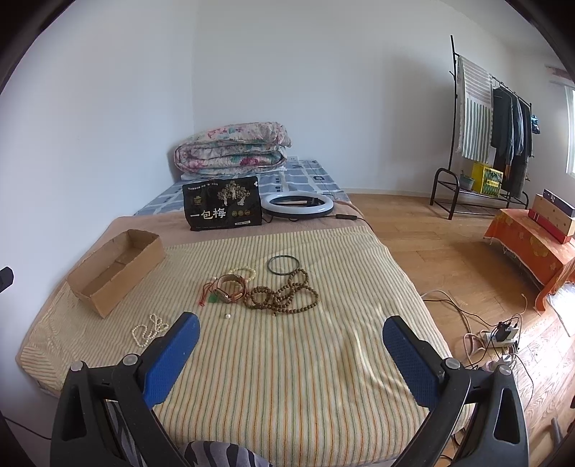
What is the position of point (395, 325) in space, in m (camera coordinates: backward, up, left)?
(-0.091, -0.035, -0.050)

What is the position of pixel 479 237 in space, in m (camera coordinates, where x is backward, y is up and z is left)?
(-1.247, 0.093, -1.478)

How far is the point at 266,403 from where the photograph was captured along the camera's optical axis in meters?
0.236

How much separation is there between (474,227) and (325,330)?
1891 mm

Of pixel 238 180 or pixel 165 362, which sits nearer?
pixel 165 362

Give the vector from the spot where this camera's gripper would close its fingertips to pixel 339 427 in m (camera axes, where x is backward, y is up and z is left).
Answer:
(-0.073, -0.183, -0.060)

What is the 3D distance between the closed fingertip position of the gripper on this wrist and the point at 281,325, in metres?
0.241

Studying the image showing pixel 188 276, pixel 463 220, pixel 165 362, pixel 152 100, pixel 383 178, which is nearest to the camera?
pixel 165 362

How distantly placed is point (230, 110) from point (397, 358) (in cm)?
191.0

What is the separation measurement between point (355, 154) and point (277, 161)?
0.826 m

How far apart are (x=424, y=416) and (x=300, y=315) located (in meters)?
0.265

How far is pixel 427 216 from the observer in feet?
5.003

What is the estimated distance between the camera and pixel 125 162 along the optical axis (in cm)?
77.1

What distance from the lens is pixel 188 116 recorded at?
55.34 inches

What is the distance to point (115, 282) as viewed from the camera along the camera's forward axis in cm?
35.7

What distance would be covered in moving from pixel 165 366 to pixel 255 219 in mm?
605

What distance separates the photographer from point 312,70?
1.341 metres

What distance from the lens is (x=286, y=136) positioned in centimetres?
125.5

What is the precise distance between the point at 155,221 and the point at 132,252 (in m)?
0.230

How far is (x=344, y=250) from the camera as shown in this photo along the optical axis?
0.529 m

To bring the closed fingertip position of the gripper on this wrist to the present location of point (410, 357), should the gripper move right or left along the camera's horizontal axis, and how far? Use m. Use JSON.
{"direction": "right", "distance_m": 0.048}

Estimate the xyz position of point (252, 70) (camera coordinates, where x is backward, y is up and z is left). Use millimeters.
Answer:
(-1317, 1429, 292)

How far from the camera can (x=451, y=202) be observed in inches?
70.27

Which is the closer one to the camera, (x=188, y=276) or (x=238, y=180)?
(x=188, y=276)

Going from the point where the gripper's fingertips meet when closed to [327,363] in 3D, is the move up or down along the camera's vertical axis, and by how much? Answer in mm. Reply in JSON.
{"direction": "down", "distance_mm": 129}

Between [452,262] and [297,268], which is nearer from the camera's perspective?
[297,268]

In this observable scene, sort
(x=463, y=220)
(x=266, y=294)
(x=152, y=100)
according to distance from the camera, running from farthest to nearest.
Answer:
1. (x=463, y=220)
2. (x=152, y=100)
3. (x=266, y=294)
